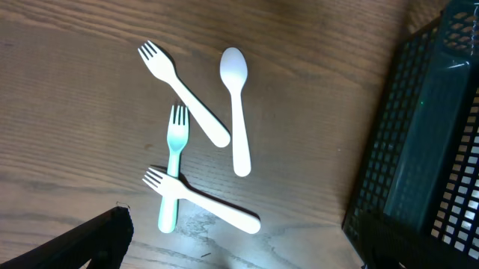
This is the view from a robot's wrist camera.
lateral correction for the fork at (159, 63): Left
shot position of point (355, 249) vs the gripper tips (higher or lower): Lower
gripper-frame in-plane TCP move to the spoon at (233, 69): Left: 0.9 cm / up: 1.3 cm
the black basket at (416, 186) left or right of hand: Right
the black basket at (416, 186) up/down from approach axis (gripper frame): Down: 12.8 cm
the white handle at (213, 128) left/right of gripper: Left
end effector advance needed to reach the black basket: 18.4 cm
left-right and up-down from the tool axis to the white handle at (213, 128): Left: 3.4 cm / down: 5.3 cm
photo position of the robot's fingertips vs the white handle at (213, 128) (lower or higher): Lower
